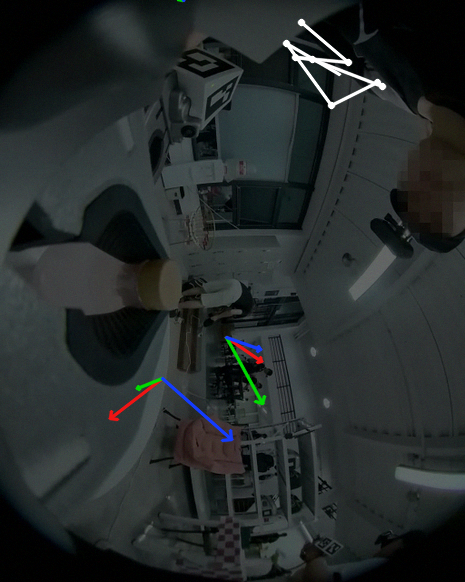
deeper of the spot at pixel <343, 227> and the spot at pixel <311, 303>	the spot at pixel <311, 303>
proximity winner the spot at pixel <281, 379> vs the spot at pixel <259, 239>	the spot at pixel <259, 239>
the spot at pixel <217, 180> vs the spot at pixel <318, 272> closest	the spot at pixel <217, 180>
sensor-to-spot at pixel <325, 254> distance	2.5 meters
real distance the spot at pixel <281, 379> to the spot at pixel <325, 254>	5.4 meters
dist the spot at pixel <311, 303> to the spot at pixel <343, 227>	1.8 meters
